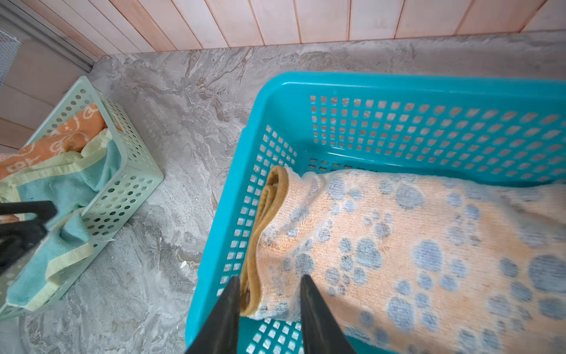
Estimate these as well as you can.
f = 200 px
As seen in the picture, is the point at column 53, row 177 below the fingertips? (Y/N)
N.
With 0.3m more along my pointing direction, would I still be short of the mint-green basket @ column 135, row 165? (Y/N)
N.
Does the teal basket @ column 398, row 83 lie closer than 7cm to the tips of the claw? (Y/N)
N.
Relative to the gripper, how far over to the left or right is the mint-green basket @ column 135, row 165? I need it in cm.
20.0cm to the left.
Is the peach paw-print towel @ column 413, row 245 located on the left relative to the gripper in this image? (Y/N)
N.
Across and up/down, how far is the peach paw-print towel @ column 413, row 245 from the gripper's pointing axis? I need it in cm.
14.6cm to the right, 6.1cm down.
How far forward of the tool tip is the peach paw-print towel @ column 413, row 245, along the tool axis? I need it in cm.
Around 8.3cm.
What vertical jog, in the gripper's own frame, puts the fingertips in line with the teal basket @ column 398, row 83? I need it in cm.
7.7cm up.
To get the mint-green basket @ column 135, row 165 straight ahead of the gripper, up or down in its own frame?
Down.
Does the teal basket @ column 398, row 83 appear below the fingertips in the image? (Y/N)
N.
